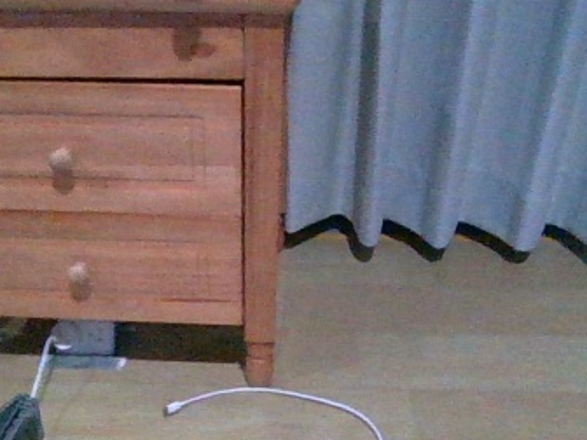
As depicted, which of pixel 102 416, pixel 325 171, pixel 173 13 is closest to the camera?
pixel 173 13

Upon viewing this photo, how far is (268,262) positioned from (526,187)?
17.12 inches

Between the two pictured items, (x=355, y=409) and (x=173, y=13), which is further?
(x=355, y=409)

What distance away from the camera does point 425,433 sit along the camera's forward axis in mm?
856

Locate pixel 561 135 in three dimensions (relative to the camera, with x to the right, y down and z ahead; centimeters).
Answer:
(36.6, -11.5, 97.6)

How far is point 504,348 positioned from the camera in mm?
1010

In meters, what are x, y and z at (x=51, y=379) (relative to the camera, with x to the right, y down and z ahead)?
(-0.327, 0.216, 0.915)

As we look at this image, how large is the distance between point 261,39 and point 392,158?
42.4 cm

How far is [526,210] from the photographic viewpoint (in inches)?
40.31

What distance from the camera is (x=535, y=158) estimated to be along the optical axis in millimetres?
989

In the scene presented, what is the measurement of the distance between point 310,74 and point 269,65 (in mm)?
307

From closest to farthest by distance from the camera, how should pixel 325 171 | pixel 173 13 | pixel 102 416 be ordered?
1. pixel 173 13
2. pixel 102 416
3. pixel 325 171

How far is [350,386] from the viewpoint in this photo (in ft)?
3.041

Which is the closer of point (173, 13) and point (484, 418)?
point (173, 13)

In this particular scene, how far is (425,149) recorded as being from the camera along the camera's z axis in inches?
40.60

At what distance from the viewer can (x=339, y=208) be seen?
3.563ft

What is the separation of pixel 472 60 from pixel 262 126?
15.17 inches

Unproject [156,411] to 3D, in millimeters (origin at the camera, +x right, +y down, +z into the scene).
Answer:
(-175, 245, 868)

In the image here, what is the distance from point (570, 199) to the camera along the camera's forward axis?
1.059 m

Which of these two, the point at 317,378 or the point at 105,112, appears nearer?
the point at 105,112

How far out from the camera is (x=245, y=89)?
2.264 feet

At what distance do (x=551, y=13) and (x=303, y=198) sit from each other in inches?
16.39

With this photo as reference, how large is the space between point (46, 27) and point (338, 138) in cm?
47.7
